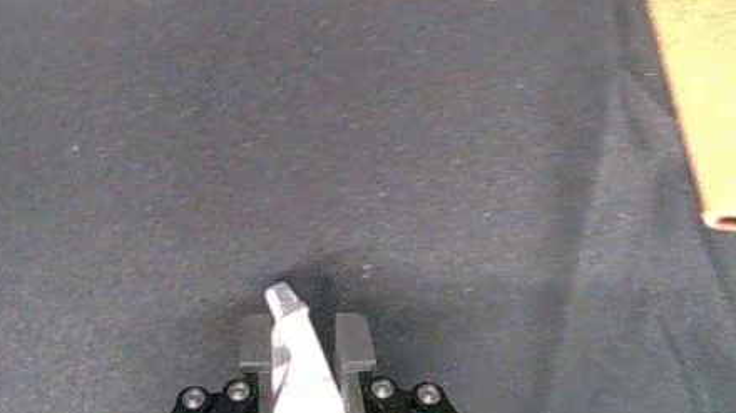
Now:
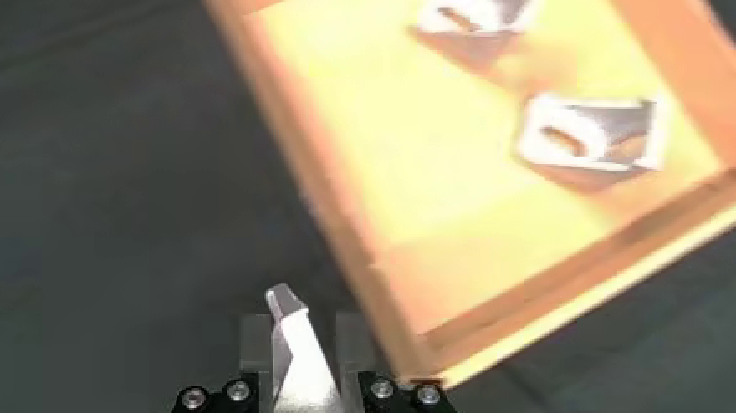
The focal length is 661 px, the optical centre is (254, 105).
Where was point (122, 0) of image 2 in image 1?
out of view
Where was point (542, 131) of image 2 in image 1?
out of view
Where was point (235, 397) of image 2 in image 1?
on the gripper
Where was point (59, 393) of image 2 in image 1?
[311, 130]
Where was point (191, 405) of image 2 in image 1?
on the gripper
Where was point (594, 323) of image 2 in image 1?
out of view
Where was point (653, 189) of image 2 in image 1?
out of view
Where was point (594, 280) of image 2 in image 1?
out of view
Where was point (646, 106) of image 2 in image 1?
out of view
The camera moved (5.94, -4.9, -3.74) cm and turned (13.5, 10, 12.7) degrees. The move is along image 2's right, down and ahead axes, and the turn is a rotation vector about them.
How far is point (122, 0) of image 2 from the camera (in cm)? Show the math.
In image 1: out of view, so can't triangulate
Estimated depth ≈ 29.9 cm
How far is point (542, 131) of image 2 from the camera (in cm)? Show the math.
In image 1: out of view, so can't triangulate
Estimated depth ≈ 30.3 cm
